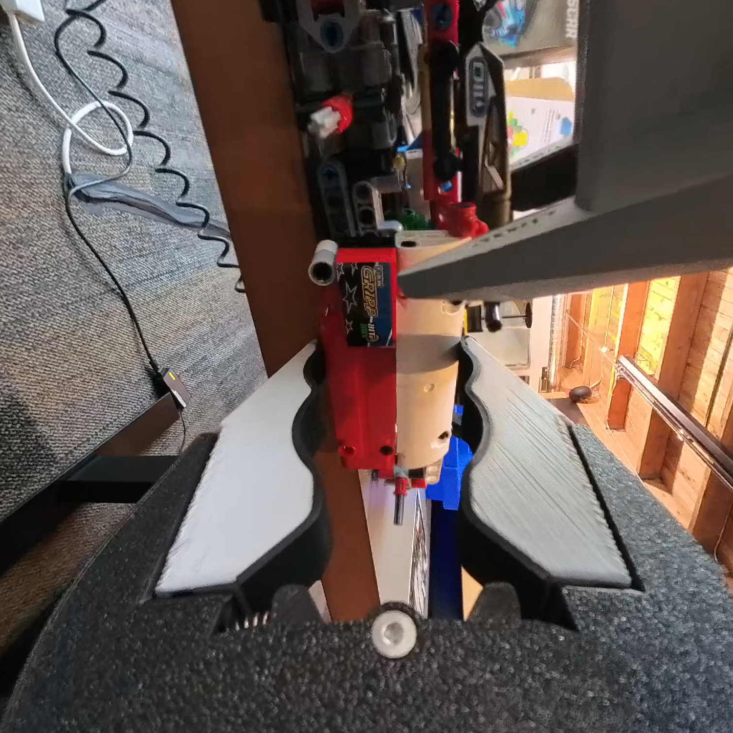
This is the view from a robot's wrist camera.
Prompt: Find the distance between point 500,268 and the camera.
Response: 7.5 centimetres

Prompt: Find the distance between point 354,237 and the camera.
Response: 12.8 centimetres

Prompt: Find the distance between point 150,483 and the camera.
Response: 70.8 centimetres

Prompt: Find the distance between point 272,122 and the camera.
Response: 12.7 centimetres

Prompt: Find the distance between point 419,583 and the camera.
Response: 42.5 centimetres

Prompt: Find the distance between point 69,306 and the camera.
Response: 80.6 centimetres

